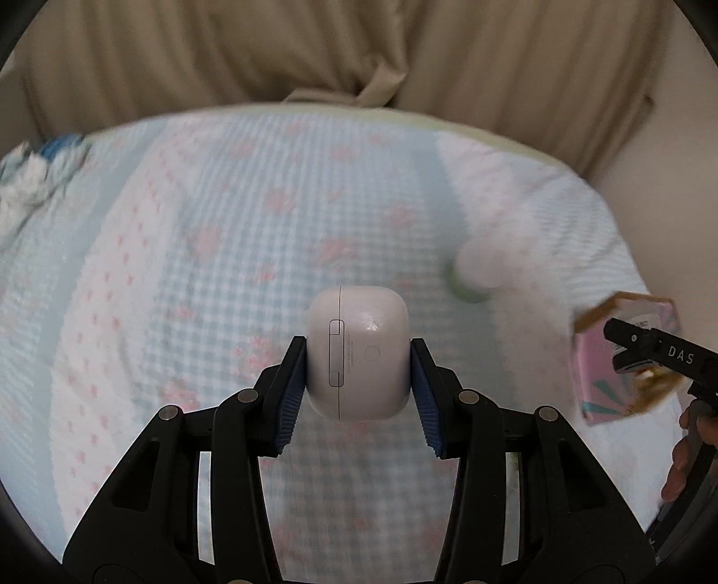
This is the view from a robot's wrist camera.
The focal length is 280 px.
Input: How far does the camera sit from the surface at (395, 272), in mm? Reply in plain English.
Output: The range from the camera to the surface at (395, 272) is 337mm.
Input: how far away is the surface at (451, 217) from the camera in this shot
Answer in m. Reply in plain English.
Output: In this image, the depth of the surface at (451, 217) is roughly 0.408m.
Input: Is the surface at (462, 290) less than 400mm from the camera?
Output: Yes.
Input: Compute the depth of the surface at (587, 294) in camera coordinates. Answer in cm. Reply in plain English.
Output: From the viewpoint of this photo, the surface at (587, 294) is 37.2cm away.
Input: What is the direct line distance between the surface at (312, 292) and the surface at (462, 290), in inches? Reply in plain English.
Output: Measured in 3D, the distance from the surface at (312, 292) to the surface at (462, 290) is 7.1in.
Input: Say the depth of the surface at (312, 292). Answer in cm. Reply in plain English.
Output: The surface at (312, 292) is at a depth of 30.5cm.
